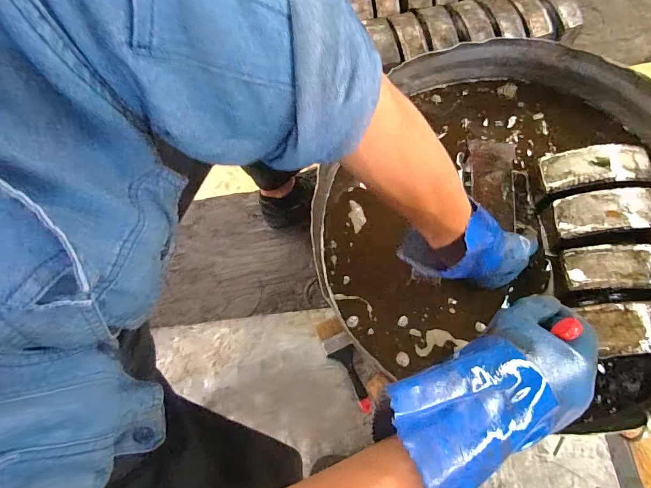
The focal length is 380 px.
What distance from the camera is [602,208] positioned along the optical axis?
0.48 metres

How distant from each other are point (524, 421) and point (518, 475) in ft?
2.13

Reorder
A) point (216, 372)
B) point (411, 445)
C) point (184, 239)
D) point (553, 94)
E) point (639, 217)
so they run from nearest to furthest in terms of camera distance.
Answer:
point (411, 445)
point (639, 217)
point (553, 94)
point (216, 372)
point (184, 239)

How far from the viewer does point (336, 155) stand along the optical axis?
0.27m

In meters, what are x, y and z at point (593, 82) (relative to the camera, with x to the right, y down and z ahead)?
(0.439, -0.265, 0.576)

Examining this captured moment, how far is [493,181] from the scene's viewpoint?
1.776 feet

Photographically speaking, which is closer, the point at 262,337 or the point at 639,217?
the point at 639,217

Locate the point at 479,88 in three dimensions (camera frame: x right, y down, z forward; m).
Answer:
(0.278, -0.282, 0.657)

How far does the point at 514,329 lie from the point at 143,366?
444 mm

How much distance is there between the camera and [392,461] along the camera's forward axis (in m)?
0.24

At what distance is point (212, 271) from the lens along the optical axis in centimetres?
95.2

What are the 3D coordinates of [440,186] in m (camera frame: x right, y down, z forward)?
(0.105, -0.053, 0.334)

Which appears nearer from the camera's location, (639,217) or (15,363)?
(15,363)

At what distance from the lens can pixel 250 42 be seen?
0.21m

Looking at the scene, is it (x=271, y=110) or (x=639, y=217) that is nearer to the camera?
(x=271, y=110)

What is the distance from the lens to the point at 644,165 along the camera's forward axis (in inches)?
19.63

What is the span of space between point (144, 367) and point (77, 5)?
1.438ft

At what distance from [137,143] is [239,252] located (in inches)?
28.83

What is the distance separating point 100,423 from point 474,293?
0.46 meters

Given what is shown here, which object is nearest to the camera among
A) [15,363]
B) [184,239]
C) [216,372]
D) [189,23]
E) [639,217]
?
[189,23]

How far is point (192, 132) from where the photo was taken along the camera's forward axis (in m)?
0.23

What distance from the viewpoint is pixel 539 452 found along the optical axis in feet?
2.38

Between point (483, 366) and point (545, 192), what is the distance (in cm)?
38.2
